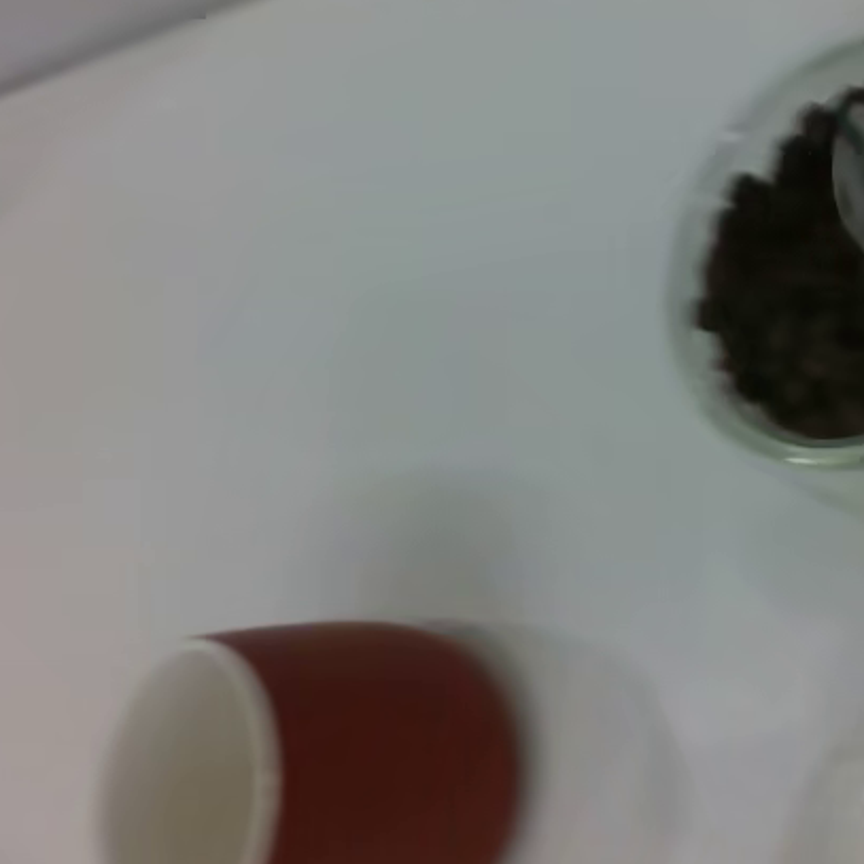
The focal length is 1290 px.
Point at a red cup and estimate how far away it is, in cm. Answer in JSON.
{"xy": [319, 763], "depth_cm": 31.3}
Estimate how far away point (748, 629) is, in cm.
33.4
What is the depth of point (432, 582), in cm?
41.0
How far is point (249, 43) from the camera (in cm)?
56.0
